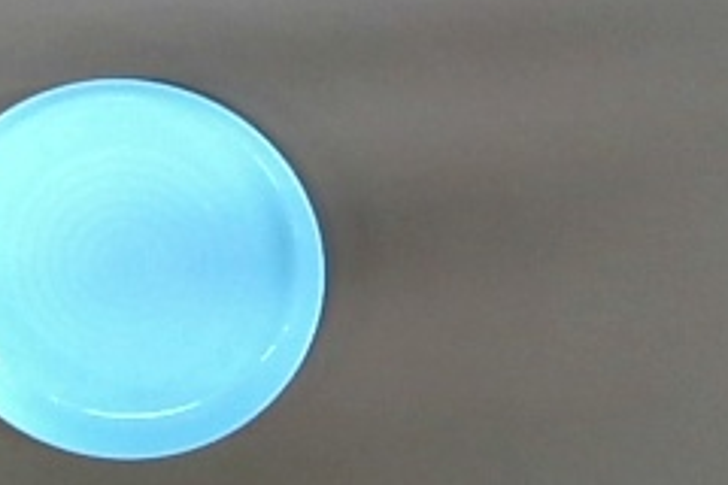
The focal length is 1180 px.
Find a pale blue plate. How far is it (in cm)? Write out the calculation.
Pixel: (119, 240)
Endpoints: (122, 80), (122, 456)
Apparent span = 456 - 80 = 376 px
Physical span: about 18.1 cm
Depth = focal length * physical span / apparent span = 1180 * 18.1 / 376 = 56.8 cm
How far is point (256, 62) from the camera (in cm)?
52.9
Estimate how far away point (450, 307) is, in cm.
55.5
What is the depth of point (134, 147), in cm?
53.5
